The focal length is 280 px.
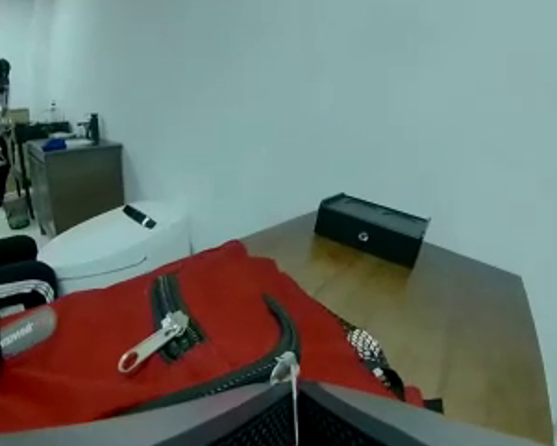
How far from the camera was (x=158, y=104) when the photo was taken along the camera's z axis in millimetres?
1289

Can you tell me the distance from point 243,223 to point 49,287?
749 millimetres

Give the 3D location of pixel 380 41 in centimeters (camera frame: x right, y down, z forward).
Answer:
(25.5, -47.9, 64.3)

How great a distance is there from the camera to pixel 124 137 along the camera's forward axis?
61.84 inches

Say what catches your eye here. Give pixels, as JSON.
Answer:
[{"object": "dark zipper track", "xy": [289, 332]}]

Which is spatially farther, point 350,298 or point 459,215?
point 459,215

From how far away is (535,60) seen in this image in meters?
0.433

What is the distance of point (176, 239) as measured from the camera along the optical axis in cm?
120.7

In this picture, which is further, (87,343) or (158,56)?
(158,56)

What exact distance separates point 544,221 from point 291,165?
2.365 feet

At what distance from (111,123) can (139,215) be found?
2.945ft

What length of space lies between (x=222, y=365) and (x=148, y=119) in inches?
59.90

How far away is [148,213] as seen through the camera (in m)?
1.228

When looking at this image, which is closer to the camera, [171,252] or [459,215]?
[459,215]

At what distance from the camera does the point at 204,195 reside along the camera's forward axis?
1198 millimetres

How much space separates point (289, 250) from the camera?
1.857 feet

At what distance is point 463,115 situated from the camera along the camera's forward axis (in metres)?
0.565

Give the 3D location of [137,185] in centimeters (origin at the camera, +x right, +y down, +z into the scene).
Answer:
(-82.7, -22.7, 157.7)
